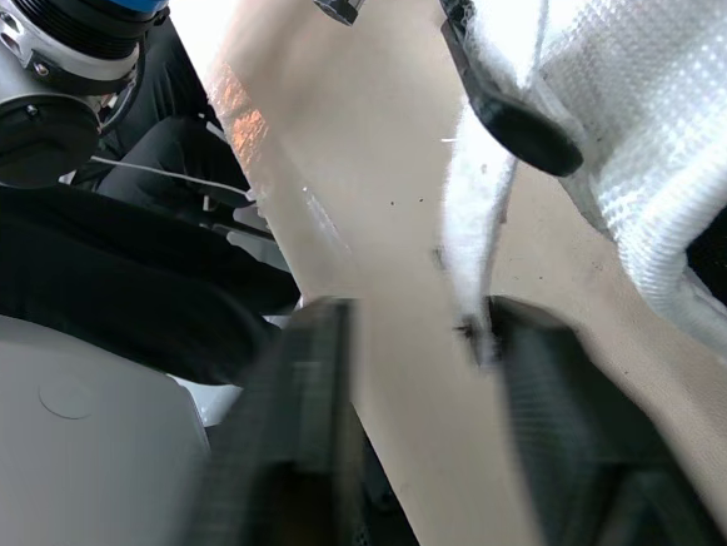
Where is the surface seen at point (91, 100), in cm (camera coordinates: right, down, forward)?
(-13.8, -8.8, 24.8)

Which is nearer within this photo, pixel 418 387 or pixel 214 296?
pixel 418 387

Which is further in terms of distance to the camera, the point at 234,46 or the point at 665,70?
the point at 234,46

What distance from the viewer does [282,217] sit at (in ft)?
0.71

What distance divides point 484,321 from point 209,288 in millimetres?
814

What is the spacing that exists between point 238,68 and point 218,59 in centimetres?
3.3

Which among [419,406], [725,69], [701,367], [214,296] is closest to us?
[725,69]

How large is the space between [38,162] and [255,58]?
123 millimetres

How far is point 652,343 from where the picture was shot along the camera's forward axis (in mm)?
101

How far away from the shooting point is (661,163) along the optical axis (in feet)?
0.21

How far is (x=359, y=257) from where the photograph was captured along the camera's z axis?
17.5cm

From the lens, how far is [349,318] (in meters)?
0.08

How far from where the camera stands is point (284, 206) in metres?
0.21

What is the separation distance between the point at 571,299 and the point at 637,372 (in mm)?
22

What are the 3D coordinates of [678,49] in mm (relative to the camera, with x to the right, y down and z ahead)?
(46, -32, 69)

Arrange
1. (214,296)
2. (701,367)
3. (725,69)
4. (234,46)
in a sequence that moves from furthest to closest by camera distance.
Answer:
(214,296) → (234,46) → (701,367) → (725,69)

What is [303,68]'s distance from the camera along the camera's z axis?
0.23 metres

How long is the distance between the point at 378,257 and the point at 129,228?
79.3cm

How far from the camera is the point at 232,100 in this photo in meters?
0.27

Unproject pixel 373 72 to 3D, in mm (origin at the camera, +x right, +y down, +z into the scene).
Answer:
(4, -78, 188)

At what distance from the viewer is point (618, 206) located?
73 mm

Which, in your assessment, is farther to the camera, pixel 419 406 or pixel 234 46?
pixel 234 46

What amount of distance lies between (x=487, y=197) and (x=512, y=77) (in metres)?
0.02
